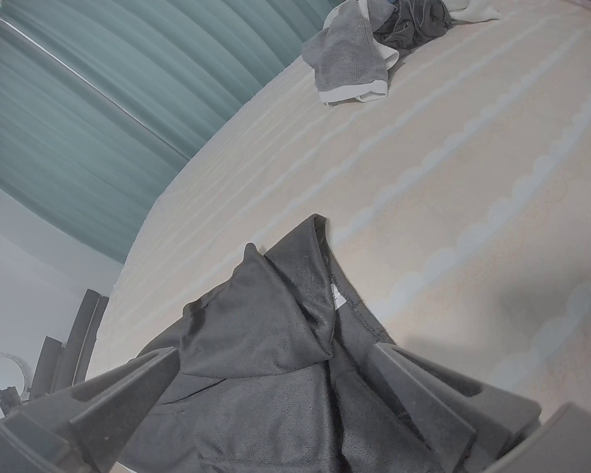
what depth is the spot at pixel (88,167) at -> 124.2 cm.
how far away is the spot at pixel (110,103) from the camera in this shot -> 102.5 cm.
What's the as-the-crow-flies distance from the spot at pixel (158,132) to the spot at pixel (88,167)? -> 75.5 cm.
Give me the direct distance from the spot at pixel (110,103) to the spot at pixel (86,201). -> 98.7 cm.
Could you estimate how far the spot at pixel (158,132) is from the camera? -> 129.1 cm.
